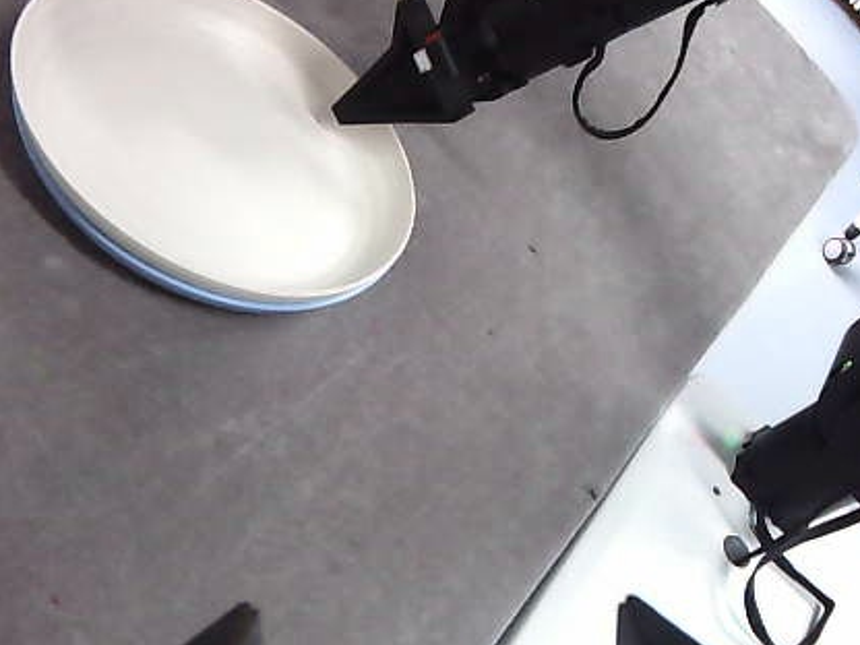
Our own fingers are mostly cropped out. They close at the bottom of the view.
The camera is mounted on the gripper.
Which direction and how far sideways to align the fingertips with the white plate at [201, 123] (centimeters)? Count right as positive.

-12.5

Along the approach axis only, how far from the fingertips to the white plate at [201, 123] (centimeters)?

40.2

